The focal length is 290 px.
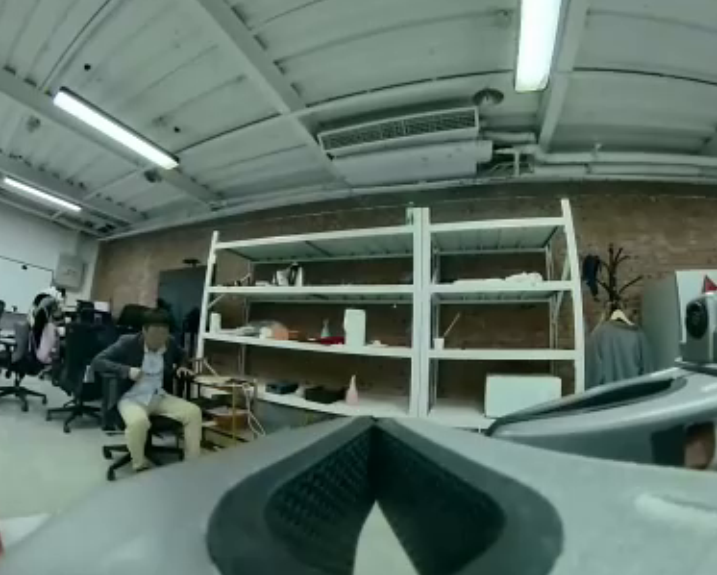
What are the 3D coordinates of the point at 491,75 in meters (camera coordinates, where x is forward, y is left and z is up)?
(1.523, -0.859, 1.383)

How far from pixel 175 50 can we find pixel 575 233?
332.5 centimetres

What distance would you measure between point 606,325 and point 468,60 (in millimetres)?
1913

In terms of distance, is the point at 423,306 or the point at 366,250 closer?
the point at 423,306

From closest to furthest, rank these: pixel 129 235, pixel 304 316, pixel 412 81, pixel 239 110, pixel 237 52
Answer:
pixel 237 52
pixel 412 81
pixel 239 110
pixel 304 316
pixel 129 235

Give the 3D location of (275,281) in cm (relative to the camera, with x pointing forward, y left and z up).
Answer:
(249.4, 72.2, 4.8)

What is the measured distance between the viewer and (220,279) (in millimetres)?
3250

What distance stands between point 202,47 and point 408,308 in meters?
2.489

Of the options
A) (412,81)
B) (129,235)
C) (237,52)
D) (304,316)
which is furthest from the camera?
(129,235)

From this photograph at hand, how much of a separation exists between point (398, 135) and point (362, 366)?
1913mm

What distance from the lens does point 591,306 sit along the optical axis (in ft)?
6.259

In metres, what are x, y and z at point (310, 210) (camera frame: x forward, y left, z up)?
(2.993, 0.512, 0.813)

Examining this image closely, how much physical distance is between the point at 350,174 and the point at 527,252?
165.3 centimetres

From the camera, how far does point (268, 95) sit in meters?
1.703

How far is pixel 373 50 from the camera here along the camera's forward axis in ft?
4.984

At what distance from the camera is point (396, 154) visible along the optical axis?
84.35 inches

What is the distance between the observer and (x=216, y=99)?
1.939 metres

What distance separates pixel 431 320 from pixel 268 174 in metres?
2.445

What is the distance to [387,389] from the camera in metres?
2.401

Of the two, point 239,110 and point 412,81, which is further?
point 239,110

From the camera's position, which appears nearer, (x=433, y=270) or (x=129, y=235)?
(x=433, y=270)

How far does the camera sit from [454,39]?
4.469ft

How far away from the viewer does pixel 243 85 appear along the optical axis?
1.812 metres
